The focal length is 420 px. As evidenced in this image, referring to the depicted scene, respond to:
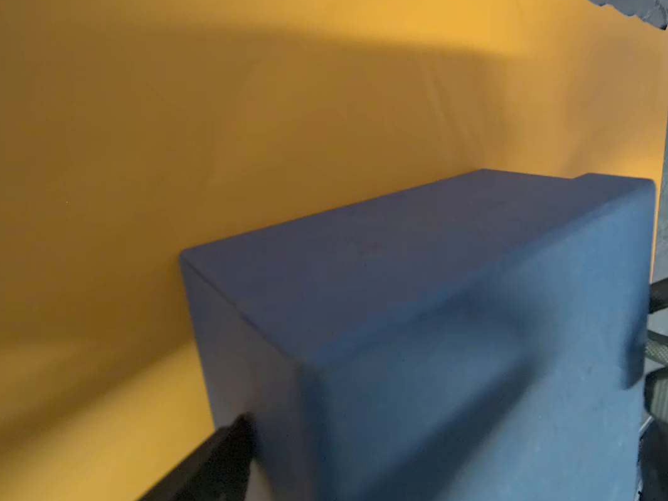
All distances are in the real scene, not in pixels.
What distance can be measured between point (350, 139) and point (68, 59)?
0.244 ft

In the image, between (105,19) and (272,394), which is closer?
(272,394)

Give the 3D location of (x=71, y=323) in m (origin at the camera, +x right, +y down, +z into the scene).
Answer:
(-0.059, 0.015, 0.120)

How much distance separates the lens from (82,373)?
0.404 ft

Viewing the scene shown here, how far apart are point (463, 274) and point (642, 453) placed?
5.9cm

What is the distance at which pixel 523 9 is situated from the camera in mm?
177

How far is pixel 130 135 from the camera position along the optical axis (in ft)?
0.381

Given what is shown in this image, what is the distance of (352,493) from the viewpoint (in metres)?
0.078

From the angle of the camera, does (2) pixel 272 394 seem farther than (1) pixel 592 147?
No

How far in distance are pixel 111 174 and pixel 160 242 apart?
19 millimetres

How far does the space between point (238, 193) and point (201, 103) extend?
0.025m

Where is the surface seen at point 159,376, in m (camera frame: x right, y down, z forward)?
(-0.044, 0.031, 0.132)

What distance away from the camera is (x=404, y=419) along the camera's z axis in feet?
0.266

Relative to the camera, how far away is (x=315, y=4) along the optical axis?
0.131m

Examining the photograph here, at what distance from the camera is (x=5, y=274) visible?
0.112 m

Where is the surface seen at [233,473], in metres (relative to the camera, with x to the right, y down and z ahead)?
(-0.018, 0.040, 0.094)

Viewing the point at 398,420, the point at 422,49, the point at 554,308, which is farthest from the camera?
the point at 422,49

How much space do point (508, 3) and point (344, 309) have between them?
163 mm

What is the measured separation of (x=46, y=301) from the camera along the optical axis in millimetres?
116

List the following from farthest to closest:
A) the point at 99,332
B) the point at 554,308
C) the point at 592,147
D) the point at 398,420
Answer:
the point at 592,147 → the point at 99,332 → the point at 554,308 → the point at 398,420

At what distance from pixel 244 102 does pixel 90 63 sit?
0.113 feet

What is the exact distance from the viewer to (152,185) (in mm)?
121
